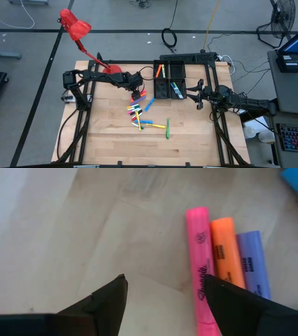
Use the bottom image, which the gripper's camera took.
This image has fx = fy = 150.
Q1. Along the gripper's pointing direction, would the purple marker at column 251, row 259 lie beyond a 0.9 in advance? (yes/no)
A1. no

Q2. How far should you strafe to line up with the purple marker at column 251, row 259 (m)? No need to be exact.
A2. right by 0.07 m

